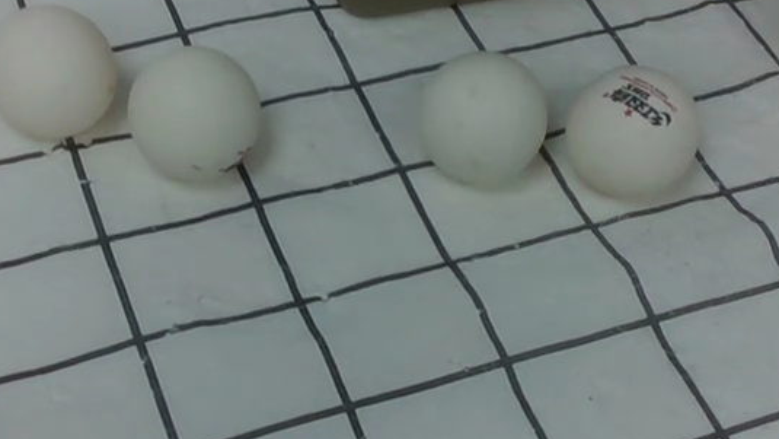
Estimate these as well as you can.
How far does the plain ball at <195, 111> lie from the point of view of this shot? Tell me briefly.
Along the camera's viewing axis, the plain ball at <195, 111> is 391 mm out.
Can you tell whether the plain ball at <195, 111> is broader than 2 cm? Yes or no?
Yes
